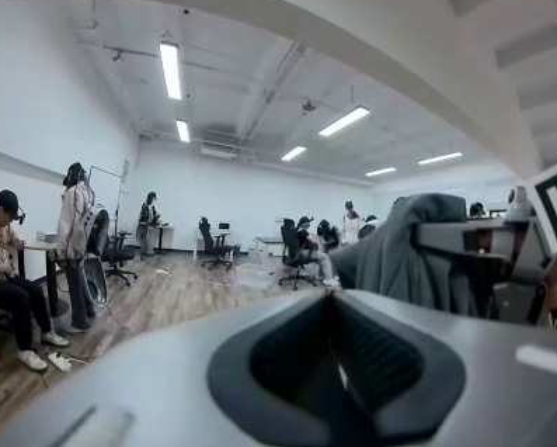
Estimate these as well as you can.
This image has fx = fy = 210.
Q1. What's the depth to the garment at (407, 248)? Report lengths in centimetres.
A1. 20.7 centimetres

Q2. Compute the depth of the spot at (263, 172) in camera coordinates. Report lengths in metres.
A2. 6.379 metres

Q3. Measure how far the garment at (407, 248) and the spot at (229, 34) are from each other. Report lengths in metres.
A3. 3.414 metres

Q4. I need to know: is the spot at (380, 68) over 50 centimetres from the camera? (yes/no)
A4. yes

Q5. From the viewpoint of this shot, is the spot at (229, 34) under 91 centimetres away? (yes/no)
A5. no

